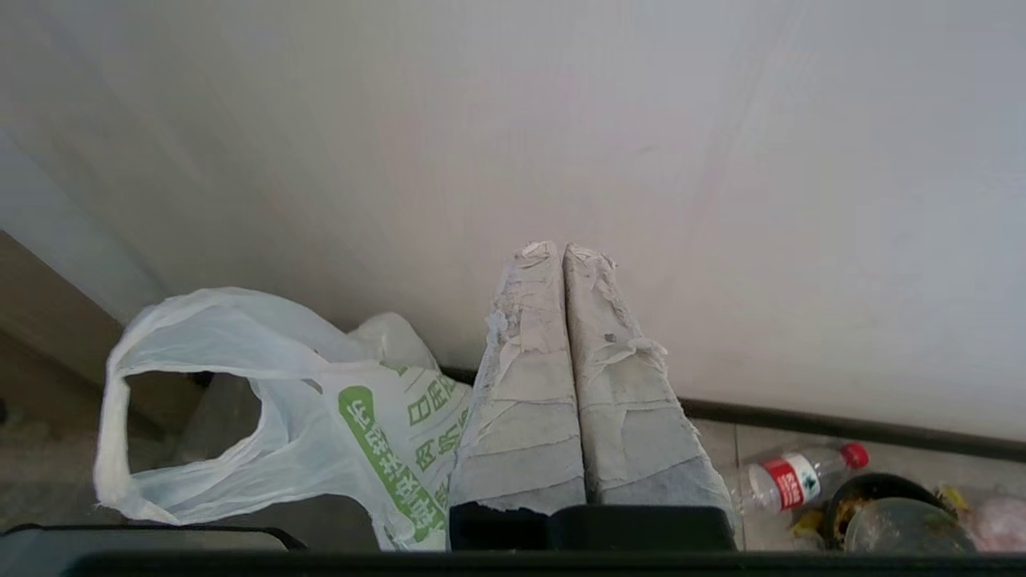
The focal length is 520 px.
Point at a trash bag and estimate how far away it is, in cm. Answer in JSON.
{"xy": [354, 437], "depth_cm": 42.1}
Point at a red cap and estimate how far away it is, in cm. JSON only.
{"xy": [853, 451], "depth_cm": 70.6}
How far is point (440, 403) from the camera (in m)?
0.511
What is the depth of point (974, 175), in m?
0.388
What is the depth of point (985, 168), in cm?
38.2
